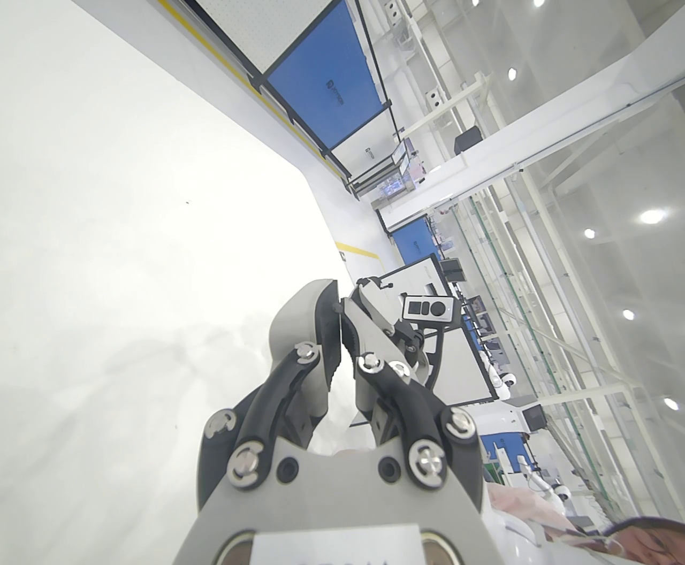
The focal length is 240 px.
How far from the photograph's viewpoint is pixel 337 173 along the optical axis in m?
2.553

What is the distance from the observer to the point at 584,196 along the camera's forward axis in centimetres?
292.0

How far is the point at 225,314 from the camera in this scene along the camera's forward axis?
0.266 m

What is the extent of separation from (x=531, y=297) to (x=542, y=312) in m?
0.266

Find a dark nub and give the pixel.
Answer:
(335, 306)

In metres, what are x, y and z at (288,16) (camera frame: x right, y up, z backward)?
(-0.239, 1.402, -1.240)

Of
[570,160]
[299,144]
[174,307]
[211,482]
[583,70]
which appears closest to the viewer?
[211,482]

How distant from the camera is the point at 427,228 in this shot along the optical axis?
3266 mm

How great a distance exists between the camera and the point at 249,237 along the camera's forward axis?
34.8cm

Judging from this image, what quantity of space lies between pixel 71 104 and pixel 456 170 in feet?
10.650

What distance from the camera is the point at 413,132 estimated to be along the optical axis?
3.466 metres

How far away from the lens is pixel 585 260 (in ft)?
10.496

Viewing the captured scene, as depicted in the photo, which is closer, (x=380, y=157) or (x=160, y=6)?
(x=160, y=6)

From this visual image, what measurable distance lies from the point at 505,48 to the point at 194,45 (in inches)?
148.48

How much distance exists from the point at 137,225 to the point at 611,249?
4.407 meters

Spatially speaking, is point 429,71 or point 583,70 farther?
point 429,71

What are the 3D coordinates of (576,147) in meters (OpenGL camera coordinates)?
(2.779, 1.589, -2.727)

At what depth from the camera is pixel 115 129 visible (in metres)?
0.227
